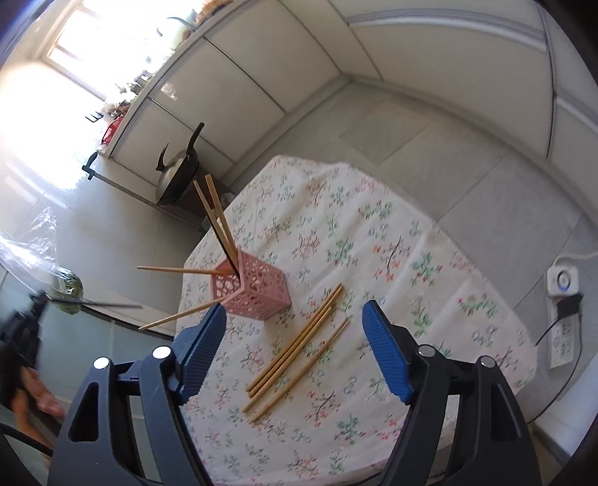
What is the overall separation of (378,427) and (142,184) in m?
1.392

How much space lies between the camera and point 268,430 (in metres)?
0.272

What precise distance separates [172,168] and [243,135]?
44.0 centimetres

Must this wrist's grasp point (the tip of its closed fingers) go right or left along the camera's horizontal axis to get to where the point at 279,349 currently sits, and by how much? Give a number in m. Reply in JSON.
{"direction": "left", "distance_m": 0.025}

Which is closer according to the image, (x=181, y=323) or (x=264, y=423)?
(x=264, y=423)

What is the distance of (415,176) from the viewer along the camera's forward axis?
23.45 inches

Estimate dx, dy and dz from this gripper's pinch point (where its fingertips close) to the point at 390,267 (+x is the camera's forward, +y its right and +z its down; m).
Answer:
(0.149, 0.121, -0.010)

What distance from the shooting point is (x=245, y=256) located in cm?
33.1

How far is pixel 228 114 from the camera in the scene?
1014mm

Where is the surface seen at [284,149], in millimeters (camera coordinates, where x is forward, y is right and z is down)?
(1131, -54, -510)

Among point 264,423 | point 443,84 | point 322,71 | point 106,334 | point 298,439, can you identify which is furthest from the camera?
point 322,71

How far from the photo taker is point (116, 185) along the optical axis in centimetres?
71.9

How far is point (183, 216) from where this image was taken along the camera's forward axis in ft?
3.323

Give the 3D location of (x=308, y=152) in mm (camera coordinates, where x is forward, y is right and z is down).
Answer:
(990, 59, -433)

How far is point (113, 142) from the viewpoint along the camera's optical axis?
849 mm

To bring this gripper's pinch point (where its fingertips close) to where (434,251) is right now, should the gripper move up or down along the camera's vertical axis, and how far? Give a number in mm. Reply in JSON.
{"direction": "up", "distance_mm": 32}

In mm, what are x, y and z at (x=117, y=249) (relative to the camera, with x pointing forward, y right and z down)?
(700, -689, 7)

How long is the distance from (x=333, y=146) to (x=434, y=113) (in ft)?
1.476

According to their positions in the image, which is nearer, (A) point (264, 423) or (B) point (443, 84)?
(A) point (264, 423)

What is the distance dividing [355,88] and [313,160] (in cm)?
54.7

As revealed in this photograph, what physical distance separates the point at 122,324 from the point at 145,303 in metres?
0.221

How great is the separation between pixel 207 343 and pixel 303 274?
0.280 m

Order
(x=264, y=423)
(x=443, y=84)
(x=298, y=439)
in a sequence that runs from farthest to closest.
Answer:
1. (x=443, y=84)
2. (x=264, y=423)
3. (x=298, y=439)

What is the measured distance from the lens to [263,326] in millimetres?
371

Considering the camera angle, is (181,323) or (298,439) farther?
(181,323)

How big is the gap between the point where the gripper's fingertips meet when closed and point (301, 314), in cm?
21.3

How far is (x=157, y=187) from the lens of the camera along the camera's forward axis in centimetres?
94.1
